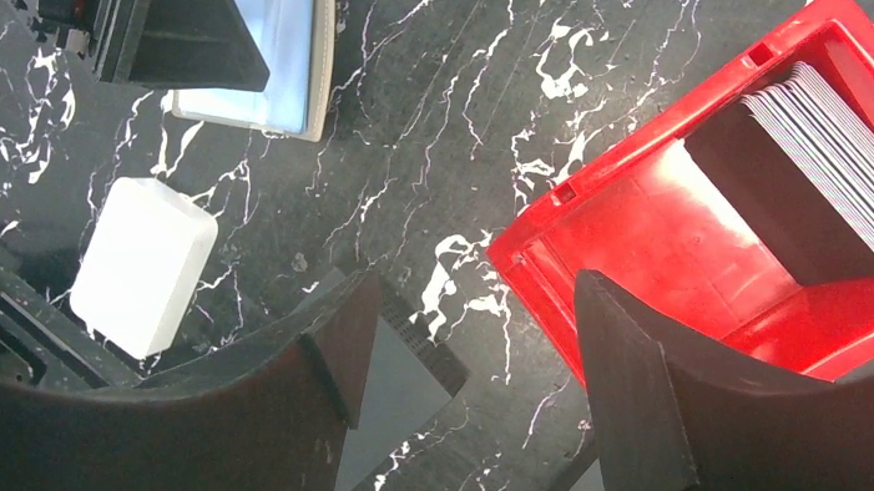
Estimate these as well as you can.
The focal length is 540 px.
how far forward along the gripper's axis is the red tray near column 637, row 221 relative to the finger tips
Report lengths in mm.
99 mm

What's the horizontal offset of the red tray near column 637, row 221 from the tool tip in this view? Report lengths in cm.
8.6 cm to the right

